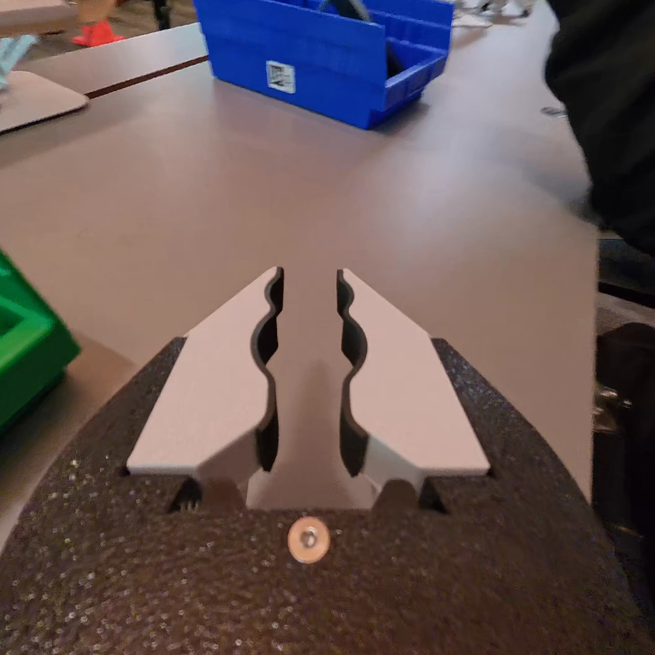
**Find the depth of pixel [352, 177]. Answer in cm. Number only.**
34.0

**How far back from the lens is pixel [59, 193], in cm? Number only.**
28.0

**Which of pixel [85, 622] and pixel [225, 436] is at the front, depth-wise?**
pixel [85, 622]

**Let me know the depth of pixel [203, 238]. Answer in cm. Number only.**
26.3

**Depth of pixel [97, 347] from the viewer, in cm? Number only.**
19.8

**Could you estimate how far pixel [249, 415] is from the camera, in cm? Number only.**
7.4

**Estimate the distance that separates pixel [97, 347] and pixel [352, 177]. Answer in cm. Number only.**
27.4

